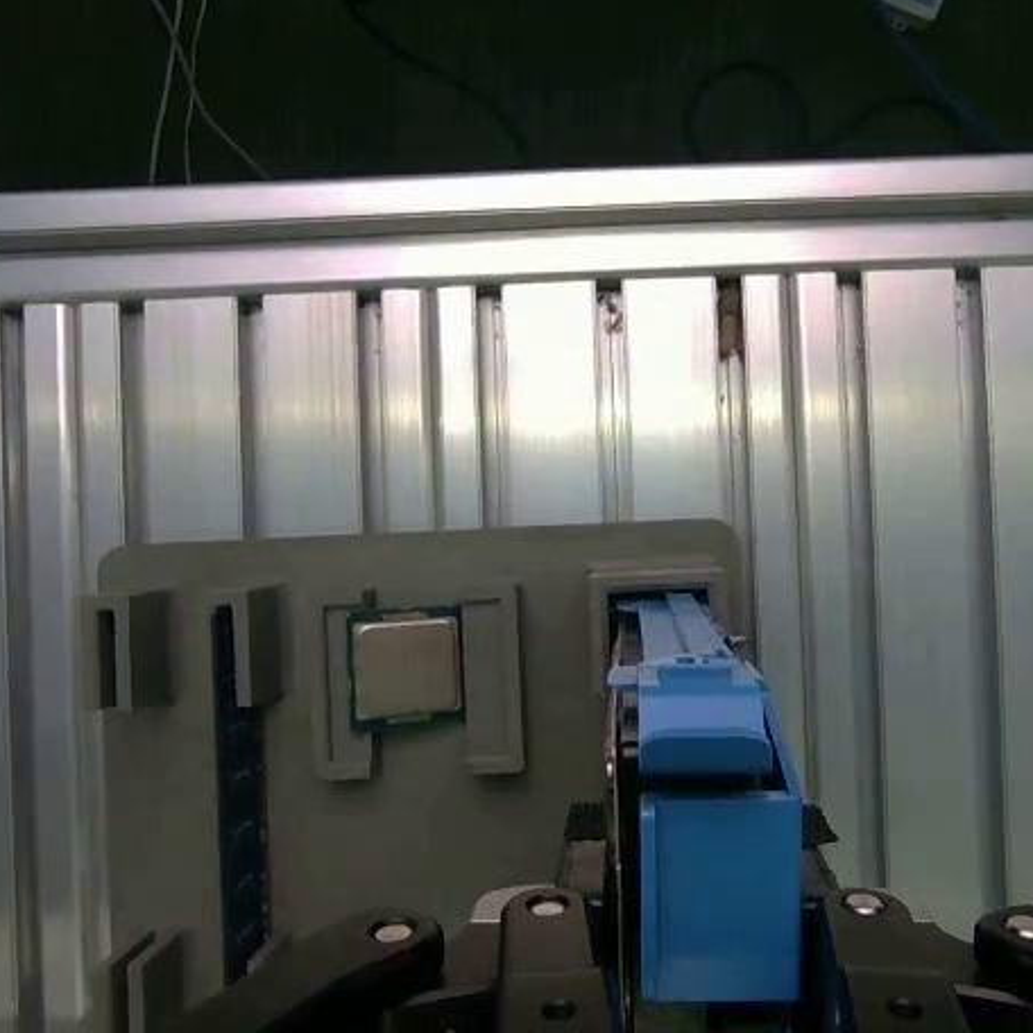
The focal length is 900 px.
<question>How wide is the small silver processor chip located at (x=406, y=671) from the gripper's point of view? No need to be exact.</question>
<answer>0.03 m</answer>
